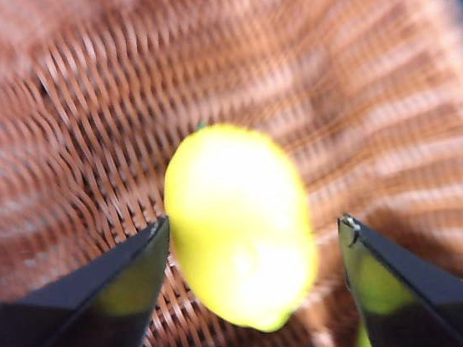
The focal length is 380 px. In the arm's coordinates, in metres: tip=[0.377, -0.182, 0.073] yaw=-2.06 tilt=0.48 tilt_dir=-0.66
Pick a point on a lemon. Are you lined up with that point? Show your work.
Lemon: at (239, 221)
Where the gripper would land: (255, 228)
Offset right in the picture: about -0.005 m
Offset up in the picture: about 0.002 m
Picture right, in the arm's axes = (cos(yaw), sin(yaw)) = (cos(-2.06), sin(-2.06)) = (-0.470, -0.883)
Picture up, in the arm's axes = (-sin(yaw), cos(yaw)) = (0.883, -0.470)
Move = offset right * picture right + offset up * picture up = -0.005 * (-0.470, -0.883) + 0.002 * (0.883, -0.470) = (0.004, 0.003) m
Goal = tip + move = (0.377, -0.182) + (0.004, 0.003) = (0.381, -0.179) m
Length of the move = sqrt(0.004^2 + 0.003^2) = 0.005 m
Lined up (within 0.02 m)? 0.005 < 0.02, so yes
